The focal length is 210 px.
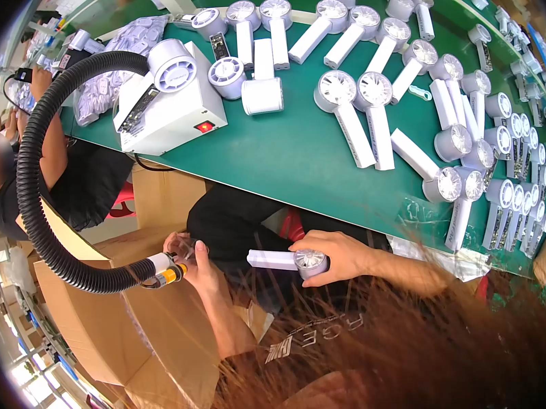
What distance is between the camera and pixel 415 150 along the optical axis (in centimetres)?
26.1

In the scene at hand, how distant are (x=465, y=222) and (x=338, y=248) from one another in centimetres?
24.9

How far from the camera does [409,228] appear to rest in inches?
12.23

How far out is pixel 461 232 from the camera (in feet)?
0.85

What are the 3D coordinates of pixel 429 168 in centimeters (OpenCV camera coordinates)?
(24.2, -5.6, 25.6)

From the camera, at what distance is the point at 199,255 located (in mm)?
321

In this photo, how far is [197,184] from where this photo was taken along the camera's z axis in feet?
2.30

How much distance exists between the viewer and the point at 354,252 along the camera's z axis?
1.050ft

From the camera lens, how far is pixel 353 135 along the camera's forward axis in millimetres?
276

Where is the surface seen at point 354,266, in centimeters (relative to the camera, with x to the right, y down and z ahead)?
(13.0, 10.0, 31.1)

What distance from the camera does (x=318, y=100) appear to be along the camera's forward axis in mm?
297

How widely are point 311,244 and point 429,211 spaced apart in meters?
0.23

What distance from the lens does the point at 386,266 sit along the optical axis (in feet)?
1.05

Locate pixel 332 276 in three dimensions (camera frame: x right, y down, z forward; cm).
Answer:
(9.5, 11.7, 31.7)
